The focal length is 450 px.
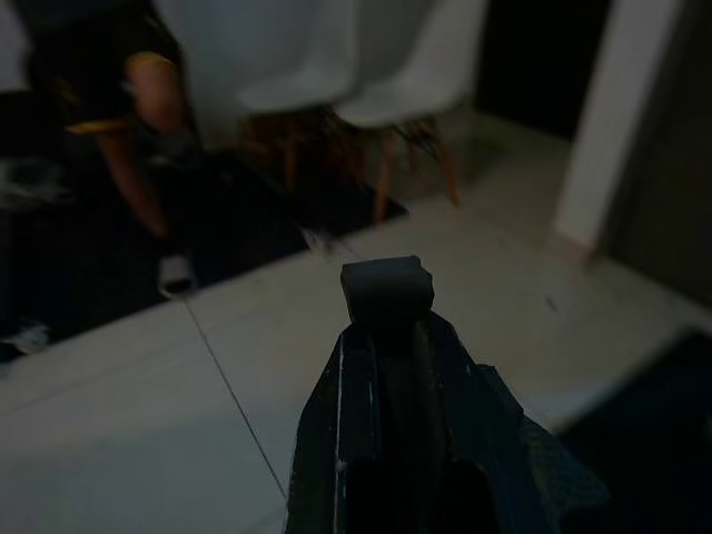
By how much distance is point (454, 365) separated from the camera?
0.079 m

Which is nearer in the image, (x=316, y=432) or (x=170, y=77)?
(x=316, y=432)

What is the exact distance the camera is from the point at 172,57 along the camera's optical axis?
1.031 metres

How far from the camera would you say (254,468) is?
909 mm

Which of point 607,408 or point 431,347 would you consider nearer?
point 431,347

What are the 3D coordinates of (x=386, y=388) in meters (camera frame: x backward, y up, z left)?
(-0.086, -0.024, -0.006)

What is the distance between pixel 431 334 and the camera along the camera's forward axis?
0.290 feet

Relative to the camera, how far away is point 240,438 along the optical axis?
0.959 m

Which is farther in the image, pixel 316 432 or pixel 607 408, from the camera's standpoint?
pixel 607 408

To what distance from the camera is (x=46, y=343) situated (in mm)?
1204

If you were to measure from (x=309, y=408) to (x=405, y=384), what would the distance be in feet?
0.068

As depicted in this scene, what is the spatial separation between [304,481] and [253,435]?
983 millimetres

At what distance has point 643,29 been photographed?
101.3cm

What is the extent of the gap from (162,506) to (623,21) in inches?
56.43

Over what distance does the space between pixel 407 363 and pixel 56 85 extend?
127.5 cm

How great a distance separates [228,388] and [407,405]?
1061mm

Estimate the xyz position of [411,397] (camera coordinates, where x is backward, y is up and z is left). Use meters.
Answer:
(-0.084, -0.025, -0.010)

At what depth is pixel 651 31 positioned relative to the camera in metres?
1.002

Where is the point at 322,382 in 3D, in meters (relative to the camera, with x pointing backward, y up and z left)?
(-0.083, -0.022, 0.006)

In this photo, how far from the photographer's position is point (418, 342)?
90 millimetres
